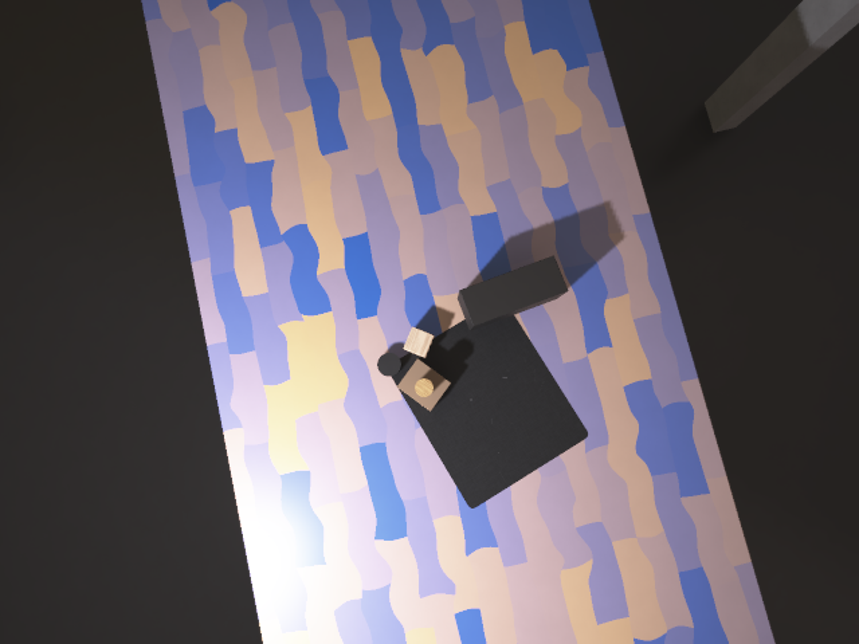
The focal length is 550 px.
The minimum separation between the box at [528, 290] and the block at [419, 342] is 6.4 cm.
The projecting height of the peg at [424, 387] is 3.9 cm.
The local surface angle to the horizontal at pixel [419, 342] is 0°.
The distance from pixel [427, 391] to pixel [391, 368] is 9.3 cm.
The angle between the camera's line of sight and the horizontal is 84°.
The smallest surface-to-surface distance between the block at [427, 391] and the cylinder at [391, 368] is 1.4 cm.
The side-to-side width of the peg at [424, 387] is 3.1 cm.
